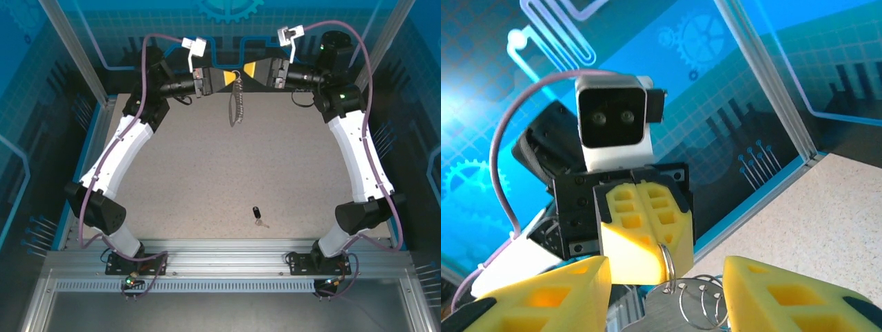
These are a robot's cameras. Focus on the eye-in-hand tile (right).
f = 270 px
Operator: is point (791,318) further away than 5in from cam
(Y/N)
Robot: N
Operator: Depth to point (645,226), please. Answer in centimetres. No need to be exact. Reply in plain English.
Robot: The camera sees point (645,226) at a depth of 14cm.
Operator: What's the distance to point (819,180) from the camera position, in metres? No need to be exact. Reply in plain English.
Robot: From the lens, point (819,180) is about 0.75m away.
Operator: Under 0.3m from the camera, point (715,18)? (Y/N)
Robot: N
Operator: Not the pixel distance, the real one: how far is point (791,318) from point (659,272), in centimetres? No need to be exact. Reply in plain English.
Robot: The Euclidean distance from point (791,318) to point (659,272) measures 8cm.
